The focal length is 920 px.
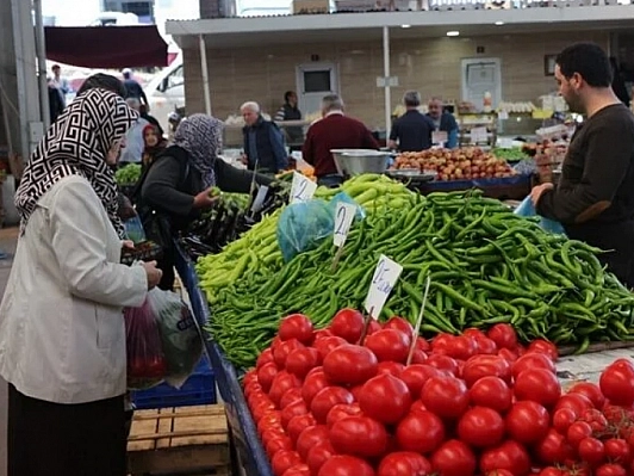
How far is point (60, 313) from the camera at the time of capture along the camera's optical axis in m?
3.03

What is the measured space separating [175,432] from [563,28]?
46.6 ft

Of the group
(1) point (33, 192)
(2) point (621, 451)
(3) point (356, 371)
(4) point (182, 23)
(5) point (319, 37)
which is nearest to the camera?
(2) point (621, 451)

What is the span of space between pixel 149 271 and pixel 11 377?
599mm

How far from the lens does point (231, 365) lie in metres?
2.89

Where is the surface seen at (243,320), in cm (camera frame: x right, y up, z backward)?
(-25, -28, -311)

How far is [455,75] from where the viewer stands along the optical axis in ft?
56.4

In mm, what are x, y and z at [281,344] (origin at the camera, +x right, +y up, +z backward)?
(-95, -288, -2485)

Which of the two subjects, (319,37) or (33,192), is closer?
(33,192)

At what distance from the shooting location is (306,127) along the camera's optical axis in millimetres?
14658

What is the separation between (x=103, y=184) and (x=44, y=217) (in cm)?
30

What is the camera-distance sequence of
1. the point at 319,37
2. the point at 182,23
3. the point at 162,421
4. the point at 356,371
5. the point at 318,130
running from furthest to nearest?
the point at 319,37, the point at 182,23, the point at 318,130, the point at 162,421, the point at 356,371

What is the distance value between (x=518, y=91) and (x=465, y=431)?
1621 cm

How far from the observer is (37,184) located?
3.02 metres

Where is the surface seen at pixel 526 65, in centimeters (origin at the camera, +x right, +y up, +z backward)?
(391, 323, -1711)

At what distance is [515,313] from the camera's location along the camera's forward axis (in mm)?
2749

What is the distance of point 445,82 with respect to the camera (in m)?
17.2

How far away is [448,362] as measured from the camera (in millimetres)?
2072

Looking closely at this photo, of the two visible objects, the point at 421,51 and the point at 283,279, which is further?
the point at 421,51

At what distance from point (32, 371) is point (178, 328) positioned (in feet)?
2.61

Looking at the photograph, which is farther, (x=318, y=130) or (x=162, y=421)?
(x=318, y=130)

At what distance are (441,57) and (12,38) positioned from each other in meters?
7.66

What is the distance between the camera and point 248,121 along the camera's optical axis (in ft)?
36.9
